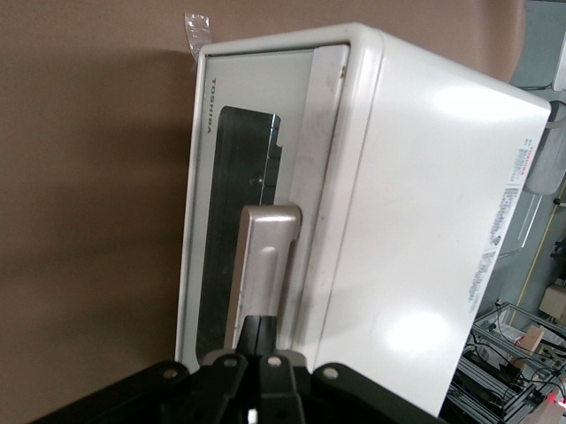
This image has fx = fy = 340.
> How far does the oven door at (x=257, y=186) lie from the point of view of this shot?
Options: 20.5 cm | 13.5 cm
20.5 cm
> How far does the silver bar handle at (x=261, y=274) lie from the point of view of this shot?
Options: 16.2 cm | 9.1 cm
16.2 cm
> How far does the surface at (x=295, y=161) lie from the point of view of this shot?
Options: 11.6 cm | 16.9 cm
16.9 cm
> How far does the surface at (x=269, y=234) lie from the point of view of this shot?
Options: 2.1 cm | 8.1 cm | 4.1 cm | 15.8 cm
15.8 cm
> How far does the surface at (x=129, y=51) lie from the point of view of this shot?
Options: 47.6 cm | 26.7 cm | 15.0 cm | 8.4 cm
26.7 cm
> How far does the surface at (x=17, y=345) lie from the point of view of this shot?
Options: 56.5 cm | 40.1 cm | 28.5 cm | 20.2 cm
28.5 cm
